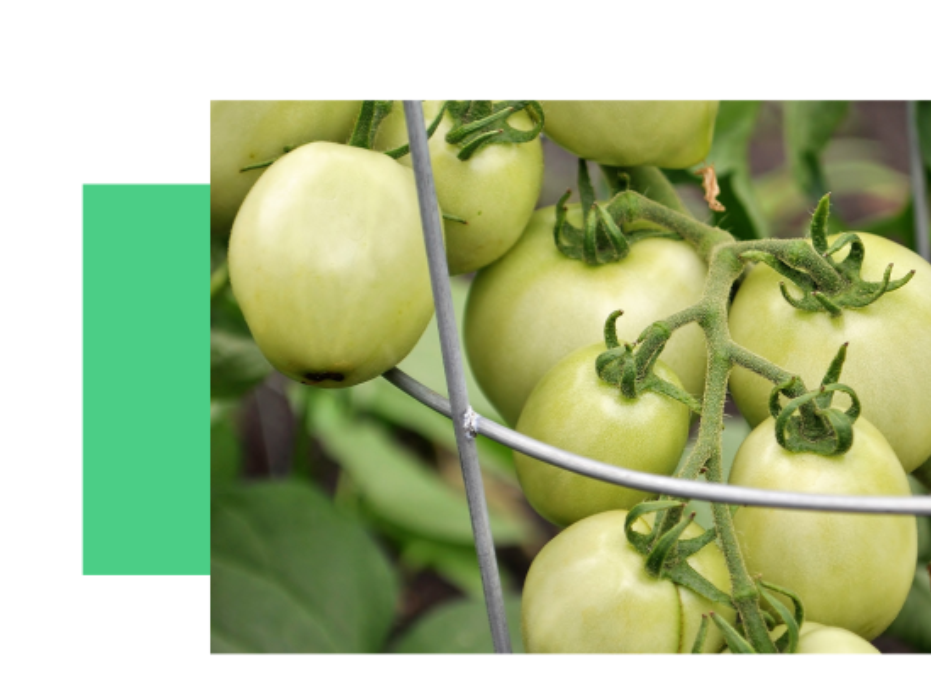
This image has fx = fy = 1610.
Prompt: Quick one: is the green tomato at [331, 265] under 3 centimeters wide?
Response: no

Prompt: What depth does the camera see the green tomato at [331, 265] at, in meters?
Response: 0.429 meters

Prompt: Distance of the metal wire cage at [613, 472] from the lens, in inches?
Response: 15.8 inches

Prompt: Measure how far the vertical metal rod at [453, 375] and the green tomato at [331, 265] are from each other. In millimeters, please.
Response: 44 millimeters

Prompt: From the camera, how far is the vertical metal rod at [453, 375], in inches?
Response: 16.9 inches

